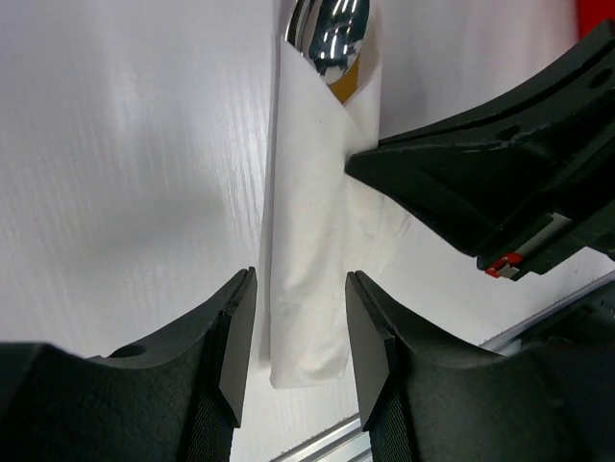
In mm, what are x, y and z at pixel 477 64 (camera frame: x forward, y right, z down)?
(245, 110, -110)

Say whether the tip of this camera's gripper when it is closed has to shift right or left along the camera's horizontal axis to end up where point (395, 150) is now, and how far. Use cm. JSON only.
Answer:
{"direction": "right", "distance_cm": 4.5}

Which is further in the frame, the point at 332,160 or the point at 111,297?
the point at 332,160

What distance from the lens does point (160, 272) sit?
0.179 m

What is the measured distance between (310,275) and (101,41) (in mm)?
142

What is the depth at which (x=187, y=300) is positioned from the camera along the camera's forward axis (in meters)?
0.190

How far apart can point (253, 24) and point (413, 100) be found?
107 mm

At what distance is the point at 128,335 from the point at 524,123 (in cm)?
19.6

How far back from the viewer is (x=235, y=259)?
0.197m

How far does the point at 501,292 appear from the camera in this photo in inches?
13.59

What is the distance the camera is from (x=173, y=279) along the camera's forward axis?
0.183 m

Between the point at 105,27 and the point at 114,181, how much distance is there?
0.058m

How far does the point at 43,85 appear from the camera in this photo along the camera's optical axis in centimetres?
13.6

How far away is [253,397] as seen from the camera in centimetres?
23.0

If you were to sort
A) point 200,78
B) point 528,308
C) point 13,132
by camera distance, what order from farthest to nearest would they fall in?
point 528,308 → point 200,78 → point 13,132

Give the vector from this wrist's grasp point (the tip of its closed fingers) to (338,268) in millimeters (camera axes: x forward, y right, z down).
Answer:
(74, 21, 2)

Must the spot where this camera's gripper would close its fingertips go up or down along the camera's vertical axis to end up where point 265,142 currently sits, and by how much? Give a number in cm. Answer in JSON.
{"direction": "up", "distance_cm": 6.3}

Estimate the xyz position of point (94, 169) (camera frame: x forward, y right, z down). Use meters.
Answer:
(0.152, -0.087, -0.026)

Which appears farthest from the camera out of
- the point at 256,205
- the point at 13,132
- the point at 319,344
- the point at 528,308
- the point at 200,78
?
the point at 528,308

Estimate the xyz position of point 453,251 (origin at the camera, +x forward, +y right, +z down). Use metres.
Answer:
(0.290, 0.112, 0.014)

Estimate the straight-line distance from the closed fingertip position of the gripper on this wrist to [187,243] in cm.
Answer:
6.5

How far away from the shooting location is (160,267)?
178 mm

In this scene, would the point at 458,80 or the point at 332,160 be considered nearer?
the point at 332,160

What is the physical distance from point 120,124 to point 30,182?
0.040 metres

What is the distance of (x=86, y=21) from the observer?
0.450 ft

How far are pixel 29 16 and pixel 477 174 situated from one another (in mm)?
183

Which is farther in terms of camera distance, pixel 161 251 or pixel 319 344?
pixel 319 344
